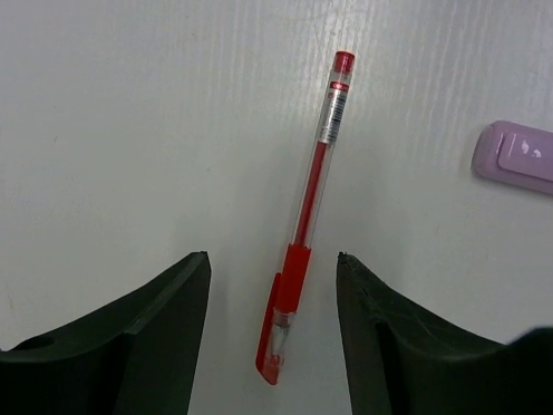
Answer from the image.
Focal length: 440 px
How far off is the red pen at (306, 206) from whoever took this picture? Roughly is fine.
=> Roughly 19 centimetres
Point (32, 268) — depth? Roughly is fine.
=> Roughly 21 centimetres
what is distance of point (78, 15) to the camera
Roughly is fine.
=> Roughly 19 centimetres
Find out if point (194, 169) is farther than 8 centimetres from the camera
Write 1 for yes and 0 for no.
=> 1
